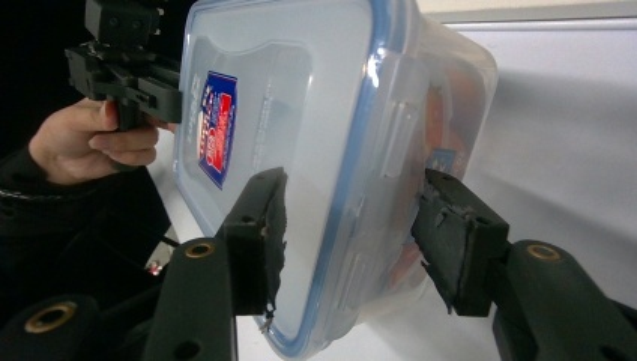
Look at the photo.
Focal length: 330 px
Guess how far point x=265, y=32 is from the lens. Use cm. Approximately 11.7 centimeters
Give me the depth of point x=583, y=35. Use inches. Approximately 5.7 inches
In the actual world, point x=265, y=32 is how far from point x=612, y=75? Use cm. Approximately 13.9 centimeters
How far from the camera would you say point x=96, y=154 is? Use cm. Approximately 31.3 centimeters
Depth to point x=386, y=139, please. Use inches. Approximately 2.9 inches
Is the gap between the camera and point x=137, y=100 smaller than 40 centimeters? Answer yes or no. Yes
